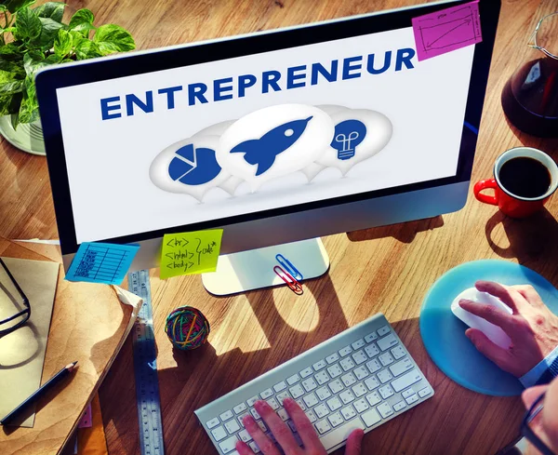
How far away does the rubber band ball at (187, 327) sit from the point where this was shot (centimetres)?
136.4

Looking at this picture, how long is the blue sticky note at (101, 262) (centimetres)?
8.1

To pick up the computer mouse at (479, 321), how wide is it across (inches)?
2.1

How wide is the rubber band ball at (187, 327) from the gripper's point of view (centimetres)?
5.6

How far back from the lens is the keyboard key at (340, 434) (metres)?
1.338

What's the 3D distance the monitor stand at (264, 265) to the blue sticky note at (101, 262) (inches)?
10.0

